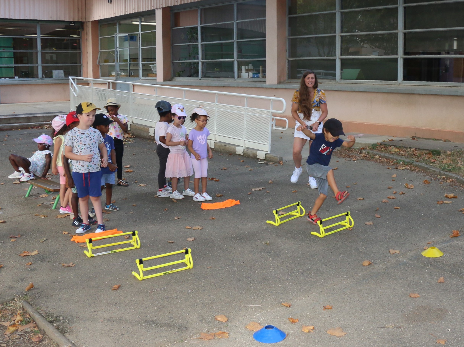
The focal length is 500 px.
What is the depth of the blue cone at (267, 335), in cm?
385.2
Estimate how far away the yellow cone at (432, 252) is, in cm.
544.1
